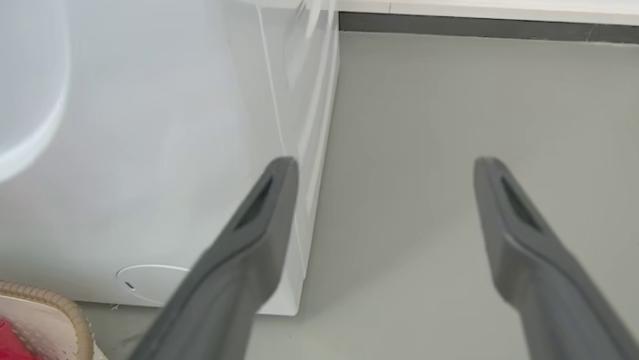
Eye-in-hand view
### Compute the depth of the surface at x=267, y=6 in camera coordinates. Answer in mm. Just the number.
293

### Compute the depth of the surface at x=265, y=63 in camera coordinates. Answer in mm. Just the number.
292

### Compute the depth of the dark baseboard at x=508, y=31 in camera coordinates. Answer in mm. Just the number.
826

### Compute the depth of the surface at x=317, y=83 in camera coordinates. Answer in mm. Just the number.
555

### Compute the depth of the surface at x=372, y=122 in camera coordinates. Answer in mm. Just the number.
726

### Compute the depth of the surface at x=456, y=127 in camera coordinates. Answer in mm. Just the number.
705

